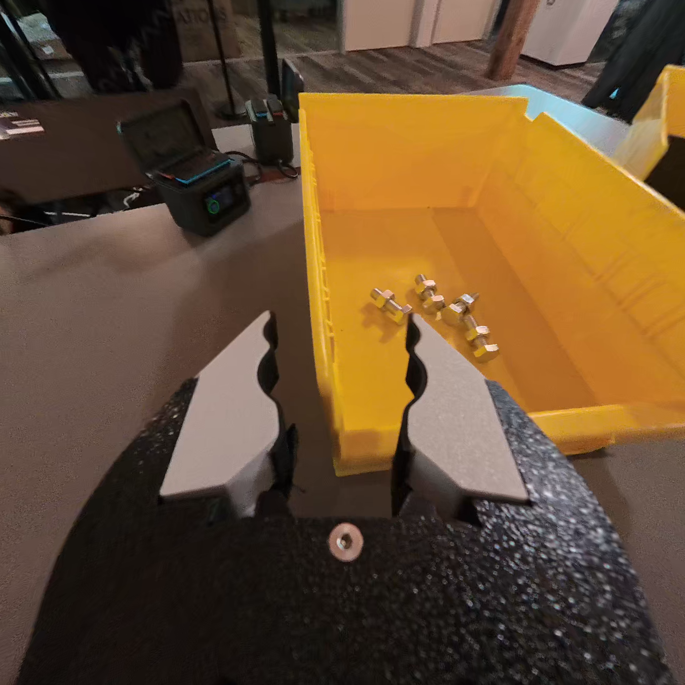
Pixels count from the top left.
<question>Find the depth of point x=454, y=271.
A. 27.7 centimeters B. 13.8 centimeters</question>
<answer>A</answer>
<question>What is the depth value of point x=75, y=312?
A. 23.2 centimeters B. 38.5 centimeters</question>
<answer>A</answer>
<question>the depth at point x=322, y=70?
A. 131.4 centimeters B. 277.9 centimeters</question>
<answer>B</answer>
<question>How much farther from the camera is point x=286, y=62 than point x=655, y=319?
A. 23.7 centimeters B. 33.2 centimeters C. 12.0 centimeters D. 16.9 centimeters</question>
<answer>D</answer>
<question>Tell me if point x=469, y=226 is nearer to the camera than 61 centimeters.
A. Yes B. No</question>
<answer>A</answer>
